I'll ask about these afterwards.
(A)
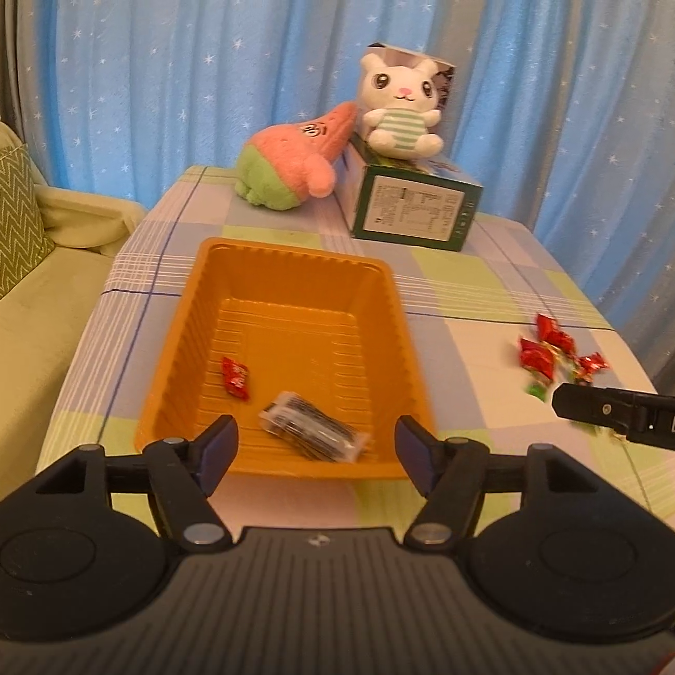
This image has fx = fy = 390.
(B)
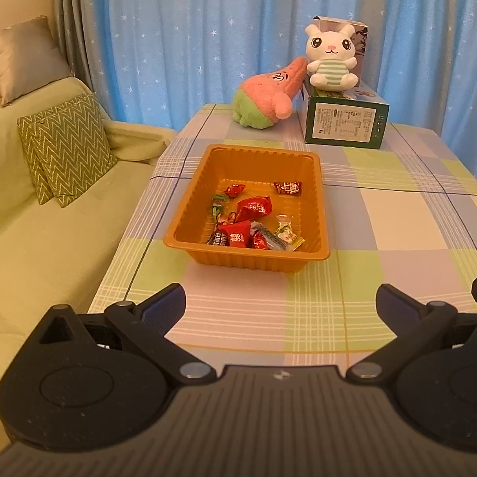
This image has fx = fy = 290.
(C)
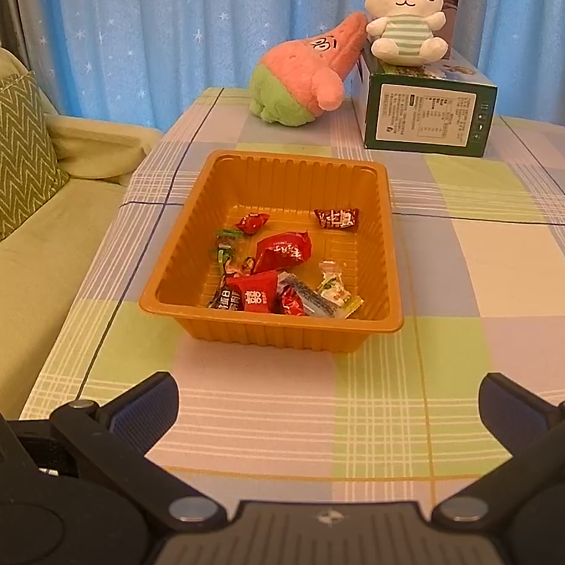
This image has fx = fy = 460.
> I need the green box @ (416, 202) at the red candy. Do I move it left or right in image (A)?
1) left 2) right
1)
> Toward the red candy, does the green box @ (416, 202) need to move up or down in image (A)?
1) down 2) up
1)
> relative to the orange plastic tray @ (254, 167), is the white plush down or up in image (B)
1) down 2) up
2)
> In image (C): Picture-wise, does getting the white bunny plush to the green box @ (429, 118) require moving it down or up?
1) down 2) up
1)
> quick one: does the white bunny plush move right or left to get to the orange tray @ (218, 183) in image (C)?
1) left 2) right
1)
